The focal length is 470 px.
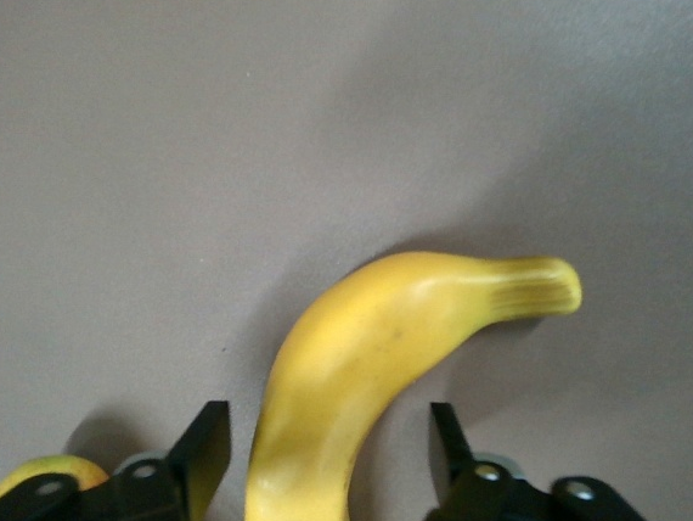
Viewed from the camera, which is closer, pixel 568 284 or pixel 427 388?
pixel 568 284

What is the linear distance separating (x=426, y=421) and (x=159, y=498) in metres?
0.095

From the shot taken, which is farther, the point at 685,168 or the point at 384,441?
the point at 384,441

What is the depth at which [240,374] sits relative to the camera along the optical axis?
179 mm

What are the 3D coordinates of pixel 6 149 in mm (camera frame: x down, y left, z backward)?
(-45, 139, -194)

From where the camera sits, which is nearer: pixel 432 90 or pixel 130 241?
pixel 432 90

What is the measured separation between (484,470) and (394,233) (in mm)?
79

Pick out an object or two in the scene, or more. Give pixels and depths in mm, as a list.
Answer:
- banana [365,340]: 132 mm

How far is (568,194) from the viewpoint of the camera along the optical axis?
147 millimetres

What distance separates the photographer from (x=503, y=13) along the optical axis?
0.147m

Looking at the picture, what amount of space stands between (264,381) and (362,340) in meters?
0.062

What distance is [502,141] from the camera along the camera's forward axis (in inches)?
5.93

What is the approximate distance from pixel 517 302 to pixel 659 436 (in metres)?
0.070

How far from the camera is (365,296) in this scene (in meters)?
0.135

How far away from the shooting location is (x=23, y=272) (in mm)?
197

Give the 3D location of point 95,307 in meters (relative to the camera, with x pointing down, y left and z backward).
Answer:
(0.019, 0.101, -0.191)

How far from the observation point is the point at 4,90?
0.192 meters

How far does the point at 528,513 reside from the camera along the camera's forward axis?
0.339 feet
